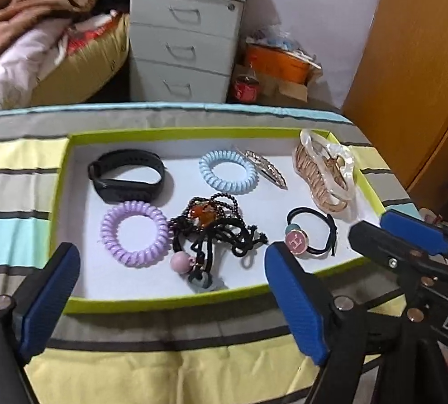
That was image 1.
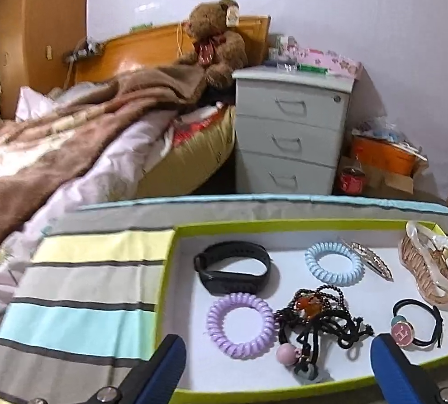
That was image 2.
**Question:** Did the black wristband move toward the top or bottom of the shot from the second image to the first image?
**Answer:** top

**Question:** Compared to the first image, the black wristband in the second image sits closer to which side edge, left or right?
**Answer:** right

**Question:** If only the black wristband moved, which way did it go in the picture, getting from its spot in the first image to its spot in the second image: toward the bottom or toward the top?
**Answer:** toward the bottom

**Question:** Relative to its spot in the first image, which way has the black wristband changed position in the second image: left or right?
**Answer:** right

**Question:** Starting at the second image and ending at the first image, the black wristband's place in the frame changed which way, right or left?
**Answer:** left

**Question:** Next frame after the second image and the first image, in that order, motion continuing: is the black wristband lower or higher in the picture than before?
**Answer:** higher

